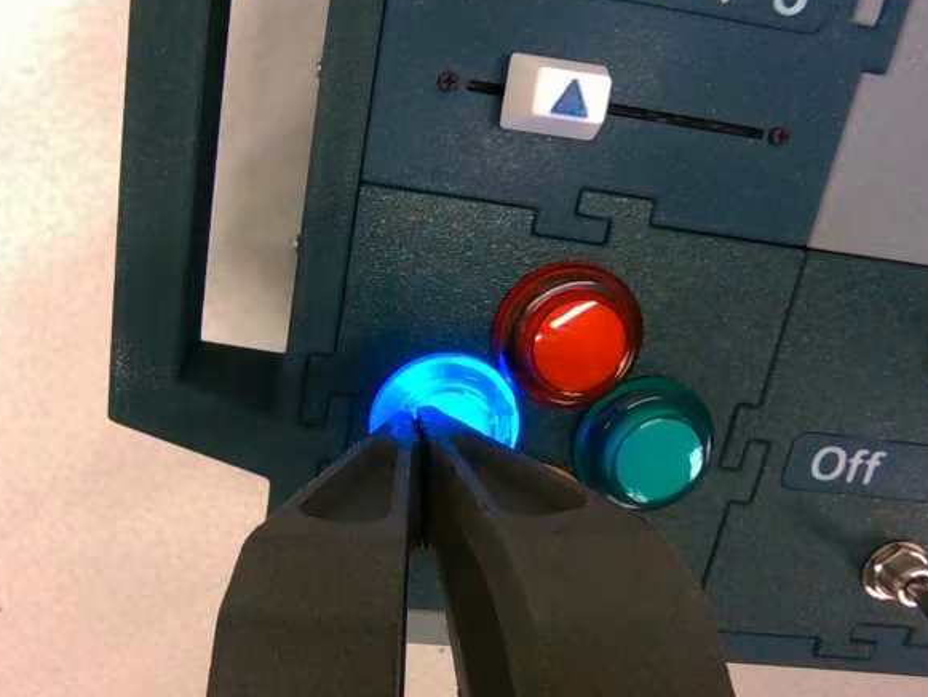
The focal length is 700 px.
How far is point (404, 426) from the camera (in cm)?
12.6
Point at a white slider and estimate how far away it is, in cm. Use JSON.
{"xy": [558, 96], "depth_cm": 12.6}
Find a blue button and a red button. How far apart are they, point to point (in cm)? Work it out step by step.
Blue button: pixel (449, 392), depth ≈ 14.3 cm
Red button: pixel (566, 333), depth ≈ 14.4 cm
Gap in the image plane ≈ 2.7 cm
Depth gap = 14.4 - 14.3 = 0.1 cm
Distance = √(gap in the image plane² + depth gap²) = √(2.7² + 0.1²) = 2.7 cm
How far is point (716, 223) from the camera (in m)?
0.148
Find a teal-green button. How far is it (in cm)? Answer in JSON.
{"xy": [644, 443], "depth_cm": 15.2}
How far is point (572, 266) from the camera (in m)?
0.147
